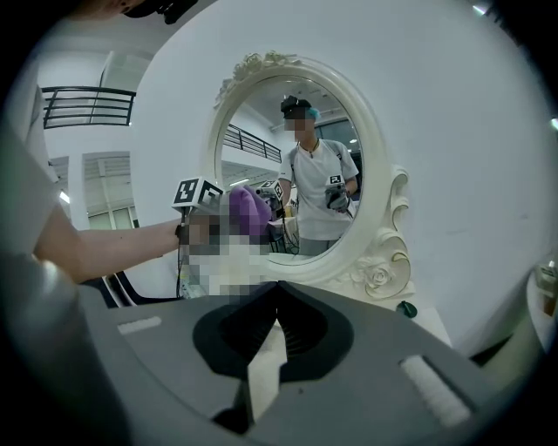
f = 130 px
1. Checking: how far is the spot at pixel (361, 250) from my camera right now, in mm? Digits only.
266
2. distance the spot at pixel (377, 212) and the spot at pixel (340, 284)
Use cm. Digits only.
20.7
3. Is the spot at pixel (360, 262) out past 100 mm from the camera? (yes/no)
yes
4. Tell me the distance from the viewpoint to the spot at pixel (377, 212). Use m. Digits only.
0.236
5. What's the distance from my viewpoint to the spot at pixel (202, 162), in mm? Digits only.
412
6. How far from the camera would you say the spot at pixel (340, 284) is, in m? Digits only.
0.311
